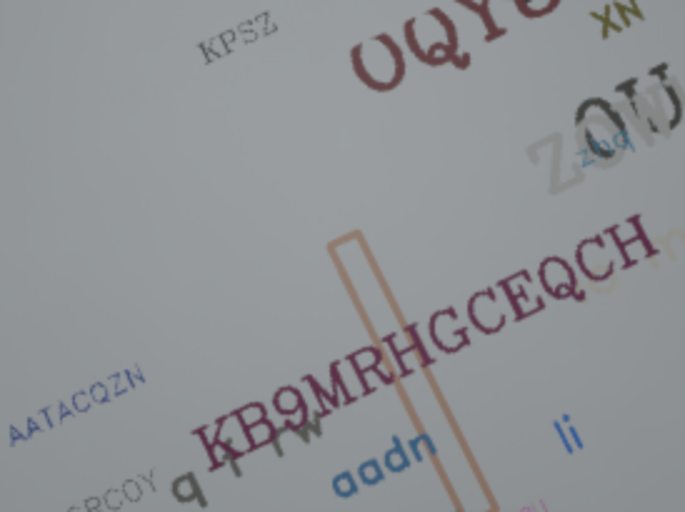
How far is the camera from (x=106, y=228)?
205 millimetres

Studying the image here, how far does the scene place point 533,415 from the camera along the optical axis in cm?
20.2

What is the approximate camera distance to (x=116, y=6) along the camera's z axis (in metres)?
0.209

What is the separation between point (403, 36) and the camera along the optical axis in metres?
0.210

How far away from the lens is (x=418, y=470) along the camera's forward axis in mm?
201

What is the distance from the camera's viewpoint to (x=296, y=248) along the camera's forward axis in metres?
0.205

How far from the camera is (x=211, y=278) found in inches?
8.03
